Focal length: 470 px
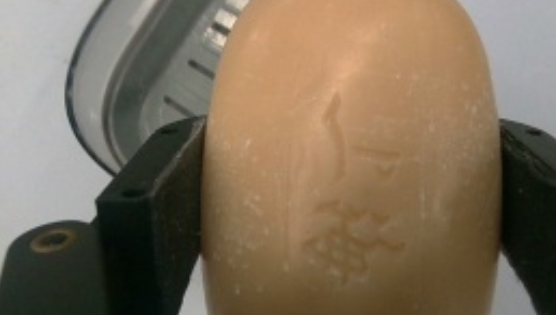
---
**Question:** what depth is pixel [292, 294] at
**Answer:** 82 mm

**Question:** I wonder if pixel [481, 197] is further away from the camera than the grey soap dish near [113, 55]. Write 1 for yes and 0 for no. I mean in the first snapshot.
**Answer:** 0

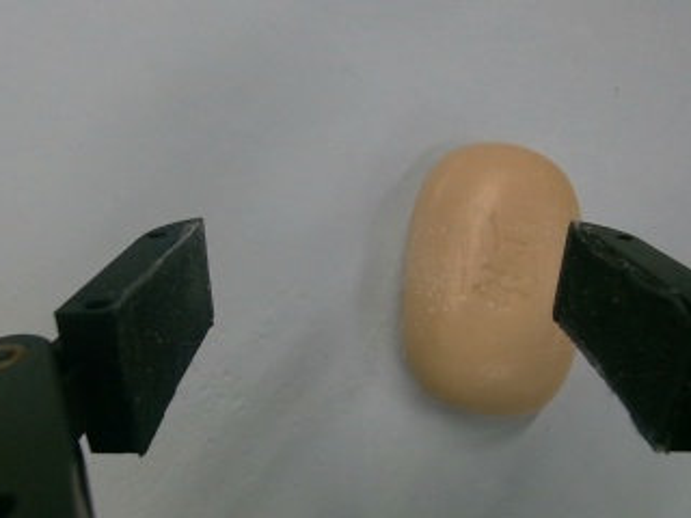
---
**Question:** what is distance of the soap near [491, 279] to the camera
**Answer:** 146 mm

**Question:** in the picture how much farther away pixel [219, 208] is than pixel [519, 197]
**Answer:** 26 mm

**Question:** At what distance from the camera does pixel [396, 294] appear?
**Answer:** 171 mm

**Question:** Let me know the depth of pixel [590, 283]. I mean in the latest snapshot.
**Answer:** 90 mm

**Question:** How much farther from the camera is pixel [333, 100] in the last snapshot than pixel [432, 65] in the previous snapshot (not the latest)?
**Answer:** 107 mm

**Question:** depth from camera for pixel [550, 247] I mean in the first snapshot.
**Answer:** 77 mm

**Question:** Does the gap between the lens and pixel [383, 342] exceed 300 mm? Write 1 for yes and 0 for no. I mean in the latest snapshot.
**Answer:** 0

